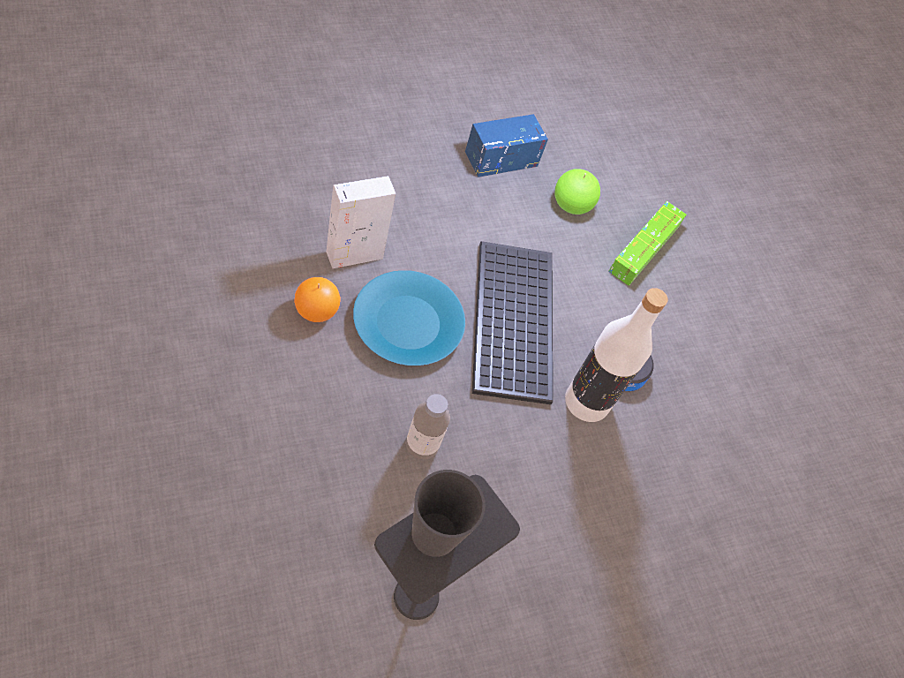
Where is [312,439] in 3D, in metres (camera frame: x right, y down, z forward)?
(-0.206, 0.149, 1.323)

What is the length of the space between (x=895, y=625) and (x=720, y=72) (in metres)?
1.188

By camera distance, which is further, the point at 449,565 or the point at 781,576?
the point at 781,576

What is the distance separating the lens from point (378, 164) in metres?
1.630

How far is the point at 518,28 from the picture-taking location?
75.00 inches

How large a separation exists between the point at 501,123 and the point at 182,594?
977mm

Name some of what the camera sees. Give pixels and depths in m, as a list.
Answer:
- box (359, 221): 1.404 m
- bottle (614, 360): 1.274 m

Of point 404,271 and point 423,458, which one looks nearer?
point 423,458

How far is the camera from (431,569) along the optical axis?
3.255ft

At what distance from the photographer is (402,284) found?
1.485 meters

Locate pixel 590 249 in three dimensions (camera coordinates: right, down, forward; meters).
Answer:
(0.251, -0.163, 1.617)

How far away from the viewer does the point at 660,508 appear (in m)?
1.369

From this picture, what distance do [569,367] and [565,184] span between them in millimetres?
349

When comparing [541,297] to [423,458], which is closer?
[423,458]

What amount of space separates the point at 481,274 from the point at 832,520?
0.689 metres

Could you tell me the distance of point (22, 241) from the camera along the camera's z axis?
4.622 feet

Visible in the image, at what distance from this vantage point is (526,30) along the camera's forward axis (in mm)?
1907

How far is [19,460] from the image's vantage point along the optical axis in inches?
48.30
